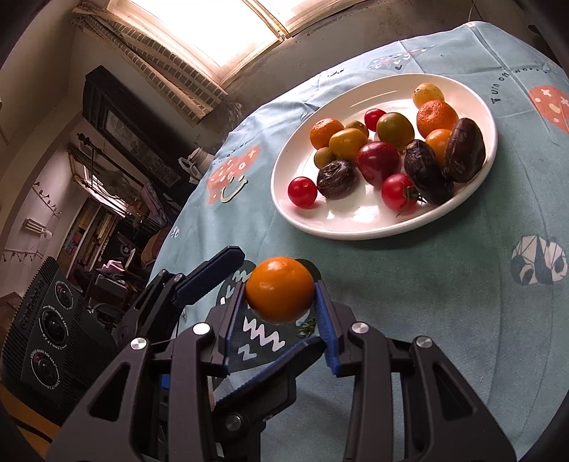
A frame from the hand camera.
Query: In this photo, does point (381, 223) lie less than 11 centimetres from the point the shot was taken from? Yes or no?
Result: No
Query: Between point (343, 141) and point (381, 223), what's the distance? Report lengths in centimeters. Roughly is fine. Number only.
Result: 10
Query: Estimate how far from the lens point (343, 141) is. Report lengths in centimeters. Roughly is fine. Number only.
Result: 20
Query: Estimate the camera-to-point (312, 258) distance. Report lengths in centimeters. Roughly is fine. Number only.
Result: 20
